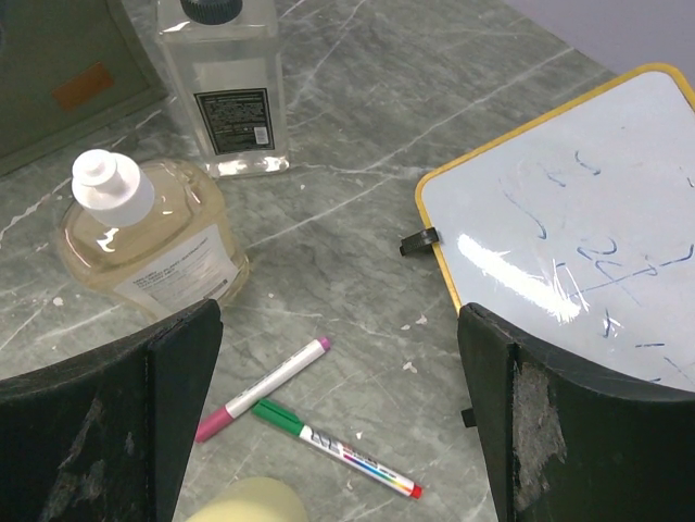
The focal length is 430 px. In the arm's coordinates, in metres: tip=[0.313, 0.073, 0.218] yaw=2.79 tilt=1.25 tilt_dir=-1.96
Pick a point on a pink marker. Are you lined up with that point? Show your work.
Pink marker: pixel (223, 418)
Where the gripper would land if lowered straight down: (328, 371)
Offset right in the picture ≈ -0.079 m
Offset up in the picture ≈ -0.037 m
Picture right, in the arm's axes = (cos(yaw), sin(yaw)) = (cos(2.79), sin(2.79)) = (-0.939, 0.344)
Picture up, in the arm's axes = (-sin(yaw), cos(yaw)) = (-0.344, -0.939)
Move = offset right × picture right + offset up × picture up = -0.079 × (-0.939, 0.344) + (-0.037) × (-0.344, -0.939) = (0.087, 0.008) m
Target = tip + move = (0.313, 0.073) + (0.087, 0.008) = (0.400, 0.081) m
Length of the move = √(0.087² + 0.008²) = 0.087 m
Lined up (within 0.02 m)? 0.087 ≥ 0.02, so no
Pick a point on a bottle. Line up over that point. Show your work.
Bottle: pixel (220, 44)
Where the gripper would land if lowered straight down: (328, 371)
Offset right in the picture ≈ -0.075 m
Offset up in the picture ≈ 0.177 m
Picture right, in the arm's axes = (cos(yaw), sin(yaw)) = (cos(2.79), sin(2.79)) = (-0.939, 0.344)
Picture up, in the arm's axes = (-sin(yaw), cos(yaw)) = (-0.344, -0.939)
Move = offset right × picture right + offset up × picture up = -0.075 × (-0.939, 0.344) + 0.177 × (-0.344, -0.939) = (0.010, -0.192) m
Target = tip + move = (0.313, 0.073) + (0.010, -0.192) = (0.323, -0.119) m
Length of the move = √(0.010² + (-0.192)²) = 0.192 m
Already lined up (within 0.02 m)? 0.192 ≥ 0.02, so no
